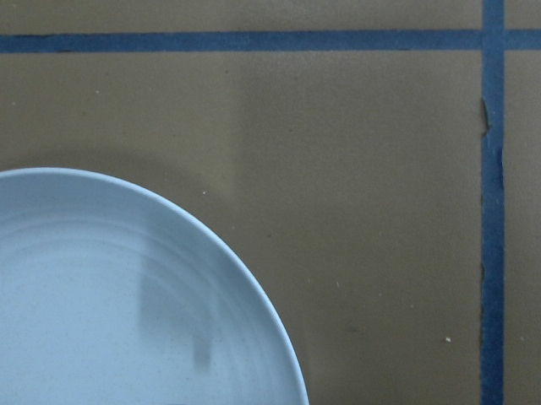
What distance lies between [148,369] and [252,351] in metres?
0.05

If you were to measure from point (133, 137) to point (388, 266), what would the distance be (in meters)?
0.14

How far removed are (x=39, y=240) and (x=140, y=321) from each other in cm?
6.2

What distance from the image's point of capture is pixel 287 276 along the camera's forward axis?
7.33 inches

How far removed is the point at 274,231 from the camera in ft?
0.62

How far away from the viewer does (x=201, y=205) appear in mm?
191

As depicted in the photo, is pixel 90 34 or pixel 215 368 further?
pixel 90 34

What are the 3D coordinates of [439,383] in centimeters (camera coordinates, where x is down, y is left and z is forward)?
(8.3, -7.7, 17.8)

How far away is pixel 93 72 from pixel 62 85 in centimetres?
1.7

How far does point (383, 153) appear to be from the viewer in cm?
18.6

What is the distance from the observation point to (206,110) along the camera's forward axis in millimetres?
194

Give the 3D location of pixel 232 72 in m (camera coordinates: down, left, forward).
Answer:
(-0.064, 0.020, 0.194)

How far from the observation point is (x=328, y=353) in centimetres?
18.3

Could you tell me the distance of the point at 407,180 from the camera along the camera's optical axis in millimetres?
184

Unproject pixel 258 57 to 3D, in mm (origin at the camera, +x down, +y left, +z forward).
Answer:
(-71, 7, 193)

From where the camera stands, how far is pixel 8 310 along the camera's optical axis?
0.618 feet

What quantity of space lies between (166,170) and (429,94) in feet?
0.43

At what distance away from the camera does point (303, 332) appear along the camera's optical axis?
0.18m

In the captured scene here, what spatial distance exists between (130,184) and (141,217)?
1.7 cm
